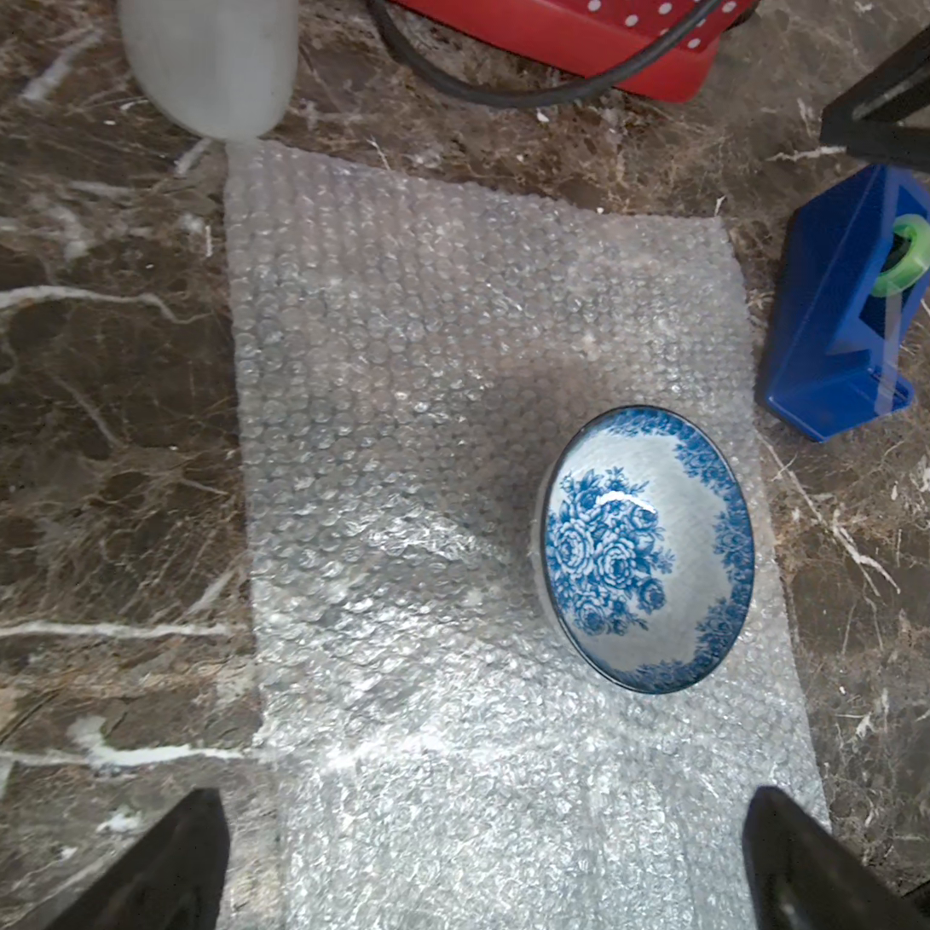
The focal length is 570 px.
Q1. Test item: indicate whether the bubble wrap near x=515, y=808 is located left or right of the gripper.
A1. right

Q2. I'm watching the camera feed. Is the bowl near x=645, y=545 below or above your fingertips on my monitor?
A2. above

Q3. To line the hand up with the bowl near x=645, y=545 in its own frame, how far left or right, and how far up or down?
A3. right by 8.4 cm and down by 6.7 cm

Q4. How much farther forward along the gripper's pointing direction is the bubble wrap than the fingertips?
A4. about 11.4 cm

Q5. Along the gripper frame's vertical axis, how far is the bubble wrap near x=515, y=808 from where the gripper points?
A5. down by 15.3 cm

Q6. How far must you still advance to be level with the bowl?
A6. about 19.2 cm

